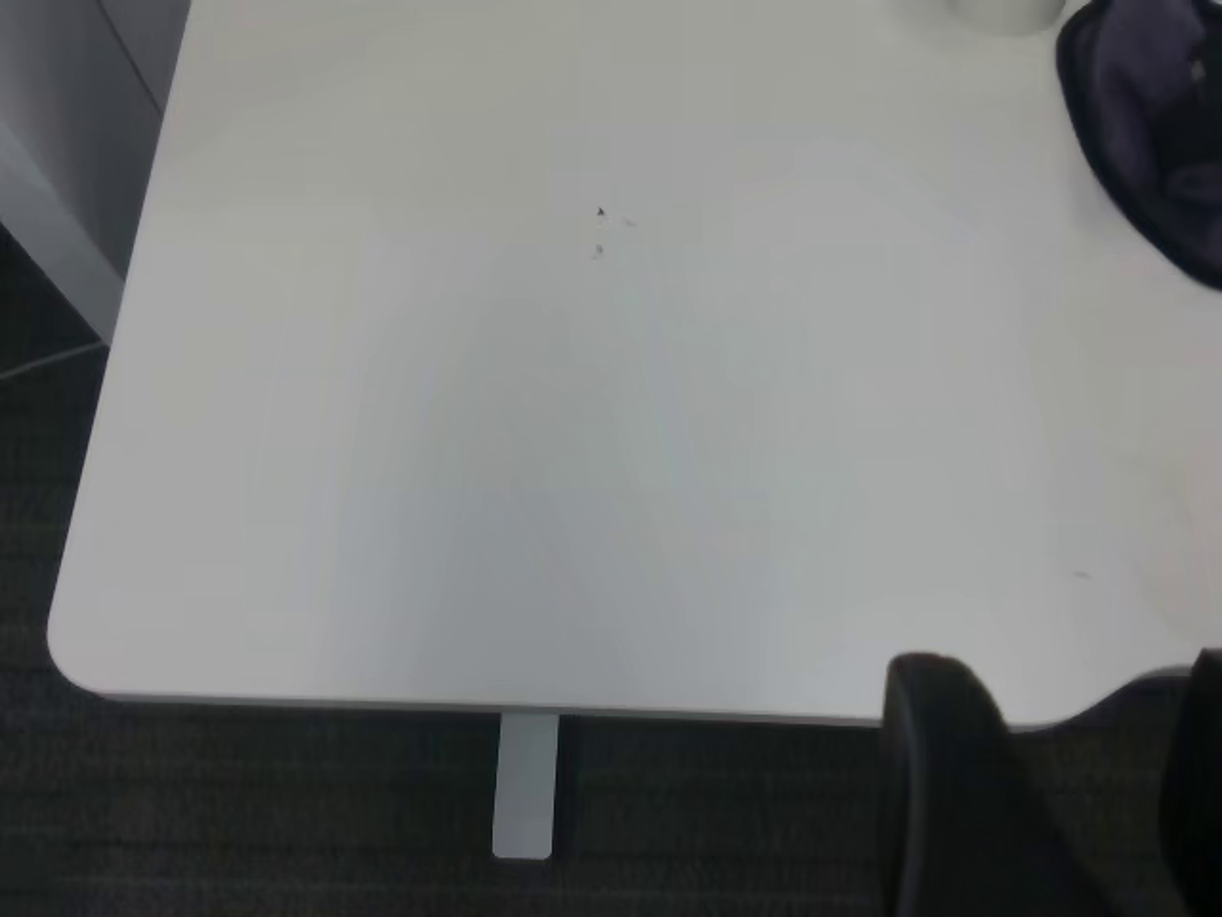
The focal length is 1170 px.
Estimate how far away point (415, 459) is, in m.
0.514
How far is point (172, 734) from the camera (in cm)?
134.5
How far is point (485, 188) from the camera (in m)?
0.569
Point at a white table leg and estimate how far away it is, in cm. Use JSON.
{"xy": [524, 810], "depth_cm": 127.9}
